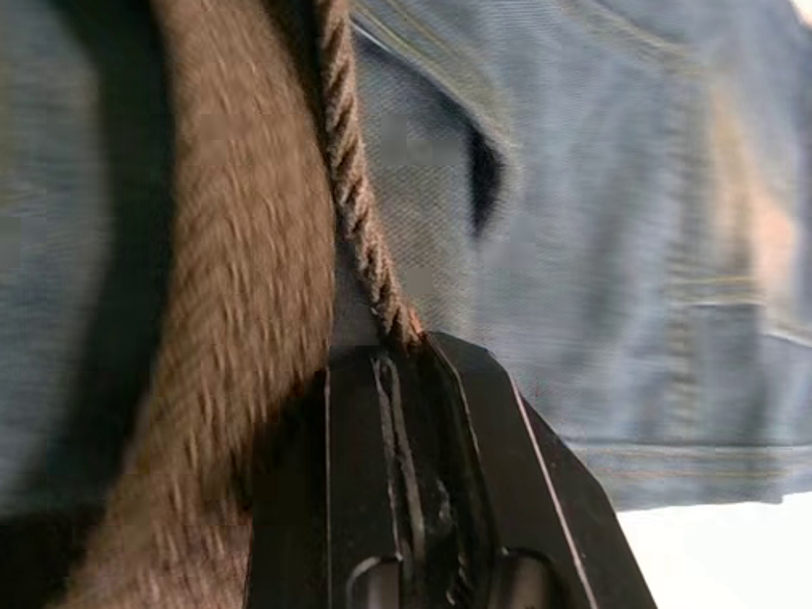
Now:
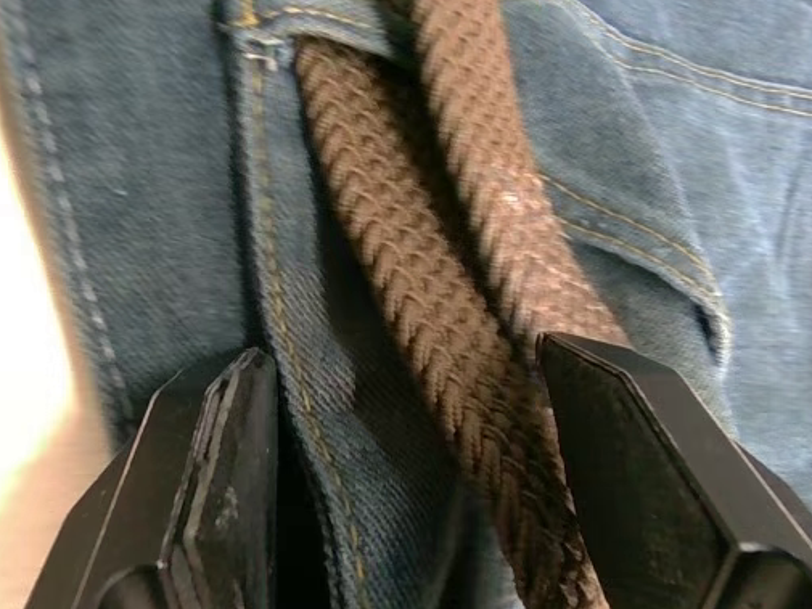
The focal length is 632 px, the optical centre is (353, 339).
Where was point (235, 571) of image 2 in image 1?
on the gripper
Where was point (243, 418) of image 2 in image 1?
on the gripper
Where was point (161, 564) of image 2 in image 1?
on the gripper
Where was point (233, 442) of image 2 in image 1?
on the gripper
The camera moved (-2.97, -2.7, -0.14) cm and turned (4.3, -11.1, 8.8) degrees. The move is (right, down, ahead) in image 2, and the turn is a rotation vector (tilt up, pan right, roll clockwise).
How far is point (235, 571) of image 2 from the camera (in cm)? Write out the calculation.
Match in image 1: it moves with the camera, so can't triangulate
Depth by eye ≈ 6.2 cm
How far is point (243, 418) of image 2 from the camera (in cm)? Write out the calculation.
Match in image 1: it moves with the camera, so can't triangulate
Depth by eye ≈ 7.1 cm
